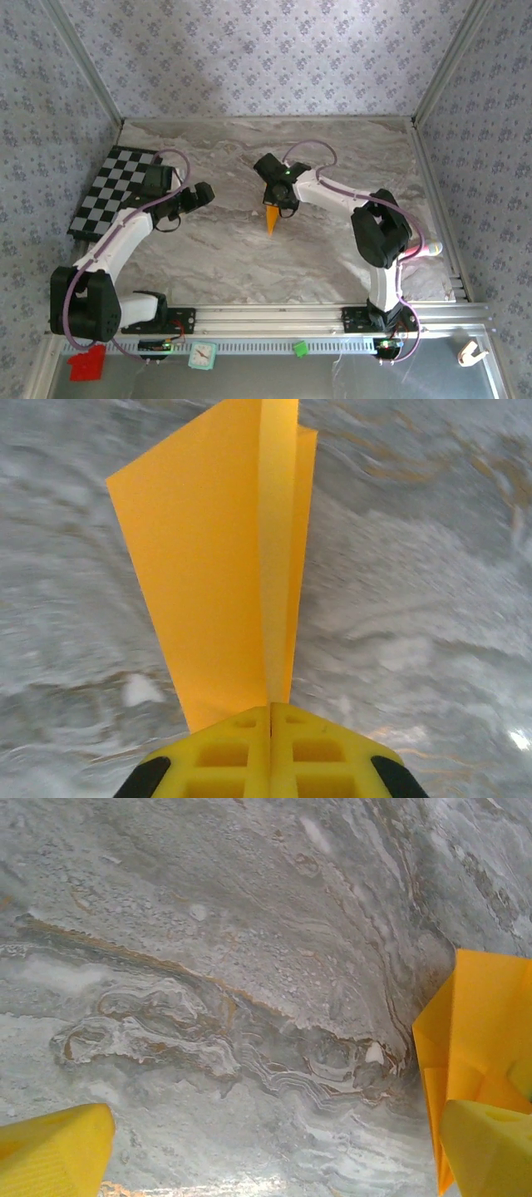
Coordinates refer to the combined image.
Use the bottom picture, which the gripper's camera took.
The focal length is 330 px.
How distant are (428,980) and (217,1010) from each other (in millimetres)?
211

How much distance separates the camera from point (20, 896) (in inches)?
6.21

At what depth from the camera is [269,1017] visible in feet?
0.732

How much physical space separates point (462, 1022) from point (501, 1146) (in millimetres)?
218

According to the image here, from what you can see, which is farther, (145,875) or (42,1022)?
(145,875)

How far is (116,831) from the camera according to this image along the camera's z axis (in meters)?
0.179

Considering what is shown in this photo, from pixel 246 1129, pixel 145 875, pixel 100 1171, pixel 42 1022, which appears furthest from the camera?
pixel 246 1129

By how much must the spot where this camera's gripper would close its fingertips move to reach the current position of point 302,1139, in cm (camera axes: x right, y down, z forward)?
(2.2, 6.7, 14.2)

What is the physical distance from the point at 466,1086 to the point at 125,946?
0.267 metres

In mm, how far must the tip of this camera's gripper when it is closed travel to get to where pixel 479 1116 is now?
52

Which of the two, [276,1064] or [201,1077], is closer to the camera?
[201,1077]

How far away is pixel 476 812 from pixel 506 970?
20.0cm

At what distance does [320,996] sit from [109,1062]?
0.147 m

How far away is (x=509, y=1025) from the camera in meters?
0.264

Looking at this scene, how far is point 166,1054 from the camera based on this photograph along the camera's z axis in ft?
0.623

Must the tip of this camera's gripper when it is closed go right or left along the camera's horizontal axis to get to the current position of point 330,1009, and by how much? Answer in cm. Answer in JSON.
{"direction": "right", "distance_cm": 4.5}

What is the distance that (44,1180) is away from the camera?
0.222 ft

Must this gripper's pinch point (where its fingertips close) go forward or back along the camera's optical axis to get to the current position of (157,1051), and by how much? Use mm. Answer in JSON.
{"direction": "forward", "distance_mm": 95}

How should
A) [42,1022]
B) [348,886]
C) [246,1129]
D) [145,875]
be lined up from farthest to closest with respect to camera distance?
[348,886], [246,1129], [145,875], [42,1022]

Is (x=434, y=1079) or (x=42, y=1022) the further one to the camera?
(x=434, y=1079)

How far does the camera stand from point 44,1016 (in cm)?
16.2

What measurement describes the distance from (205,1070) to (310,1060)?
3.14 inches

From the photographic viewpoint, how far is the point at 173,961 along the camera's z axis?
0.193 meters

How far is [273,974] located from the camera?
22.6cm

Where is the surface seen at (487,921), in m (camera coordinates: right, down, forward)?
(0.242, -0.085, 0.359)

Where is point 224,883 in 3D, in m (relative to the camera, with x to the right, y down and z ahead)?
(-0.029, -0.074, 0.209)

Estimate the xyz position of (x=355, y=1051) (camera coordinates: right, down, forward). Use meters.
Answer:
(0.068, 0.043, 0.261)
